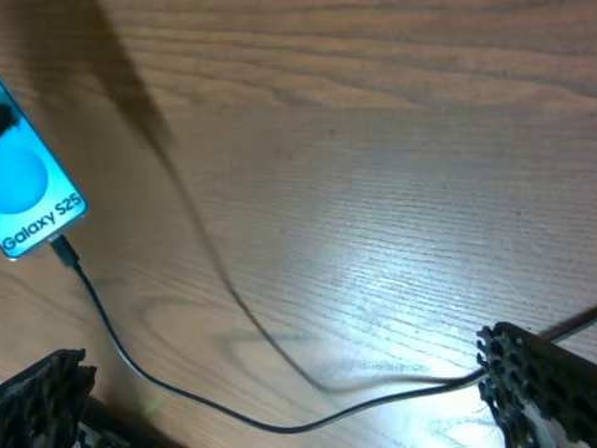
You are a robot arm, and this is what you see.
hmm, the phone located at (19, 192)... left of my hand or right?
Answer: Left.
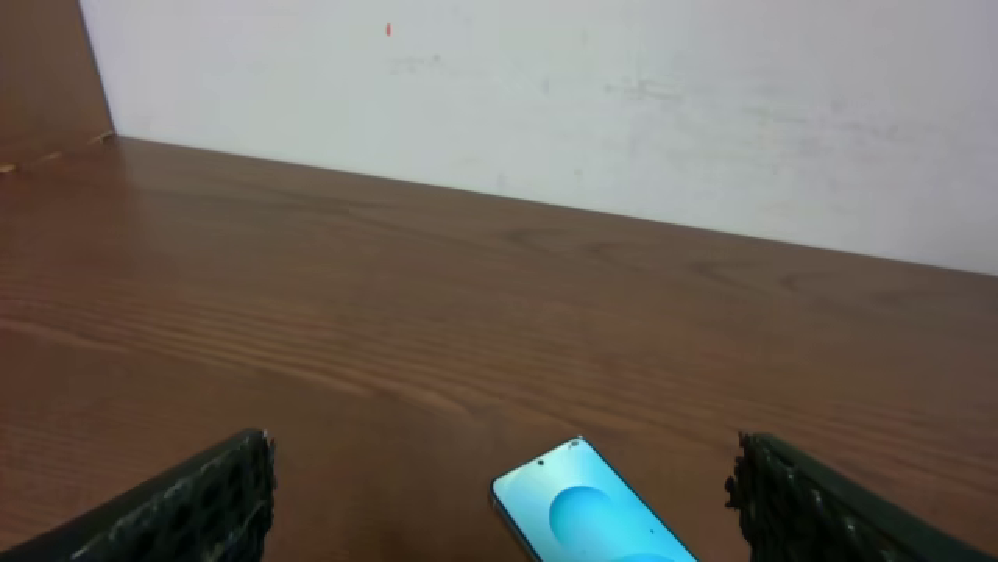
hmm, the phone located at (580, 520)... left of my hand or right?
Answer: Right.
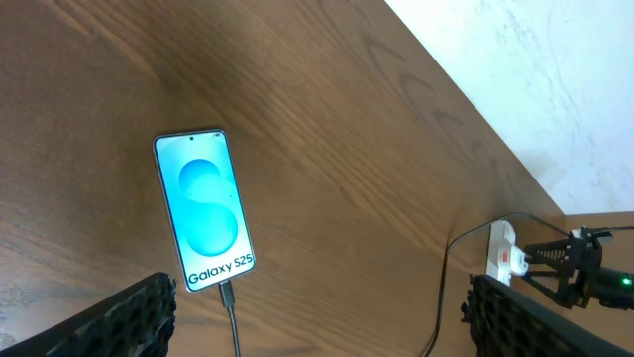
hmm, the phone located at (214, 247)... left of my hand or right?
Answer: Left.
